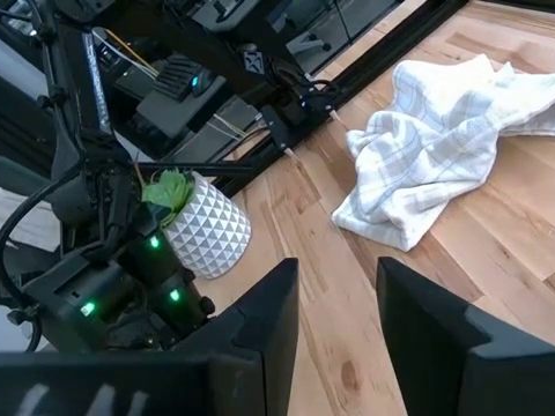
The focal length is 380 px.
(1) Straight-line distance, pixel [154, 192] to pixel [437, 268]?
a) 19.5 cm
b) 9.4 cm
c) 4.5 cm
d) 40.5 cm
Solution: d
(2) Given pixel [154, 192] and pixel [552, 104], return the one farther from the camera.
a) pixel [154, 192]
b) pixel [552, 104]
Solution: a
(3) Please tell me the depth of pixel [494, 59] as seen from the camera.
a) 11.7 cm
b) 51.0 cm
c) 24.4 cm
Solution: b
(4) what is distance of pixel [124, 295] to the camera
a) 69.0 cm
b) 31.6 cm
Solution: b
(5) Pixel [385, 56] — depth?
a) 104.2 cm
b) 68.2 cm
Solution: b
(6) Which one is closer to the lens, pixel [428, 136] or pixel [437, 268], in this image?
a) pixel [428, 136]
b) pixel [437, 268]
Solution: b
